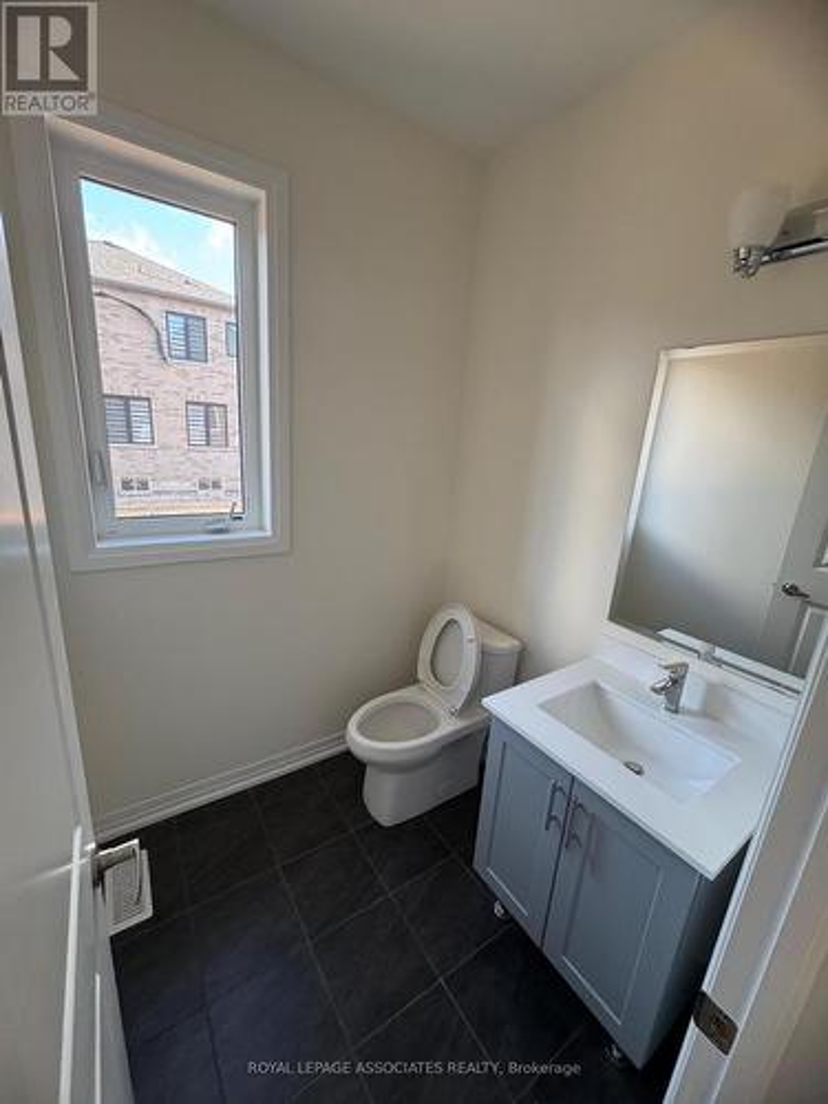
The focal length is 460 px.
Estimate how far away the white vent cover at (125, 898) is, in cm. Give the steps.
Opposite edges: (145, 849), (111, 936)
Physical size ≈ 27.9 cm
Apparent size = sqrt((145 - 111)^2 + (936 - 849)^2) = 93 px
Distance = focal length * physical size / apparent size = 460 * 27.9 / 93 = 138.0 cm
